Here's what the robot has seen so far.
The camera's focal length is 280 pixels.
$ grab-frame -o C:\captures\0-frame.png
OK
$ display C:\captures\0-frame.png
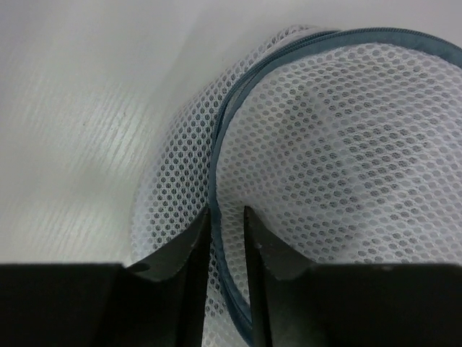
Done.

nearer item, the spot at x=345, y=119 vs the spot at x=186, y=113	The spot at x=345, y=119.
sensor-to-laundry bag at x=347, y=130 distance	13.1 cm.
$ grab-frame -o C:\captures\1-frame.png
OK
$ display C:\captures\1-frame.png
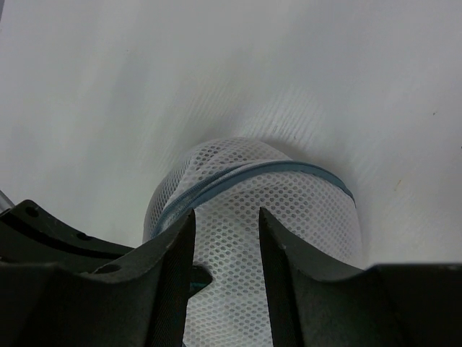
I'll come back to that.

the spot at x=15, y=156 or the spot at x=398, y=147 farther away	The spot at x=15, y=156.
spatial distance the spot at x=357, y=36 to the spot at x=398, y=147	8.9 cm.
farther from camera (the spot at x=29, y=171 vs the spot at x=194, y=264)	The spot at x=29, y=171.
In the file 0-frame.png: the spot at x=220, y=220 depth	14.8 cm.
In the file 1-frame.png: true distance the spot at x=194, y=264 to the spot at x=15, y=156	38.6 cm.
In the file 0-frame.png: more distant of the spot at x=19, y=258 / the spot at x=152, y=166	The spot at x=19, y=258.
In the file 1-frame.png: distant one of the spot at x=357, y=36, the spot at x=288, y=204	The spot at x=357, y=36.
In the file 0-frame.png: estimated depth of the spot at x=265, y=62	13.9 cm.
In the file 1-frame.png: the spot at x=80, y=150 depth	34.8 cm.
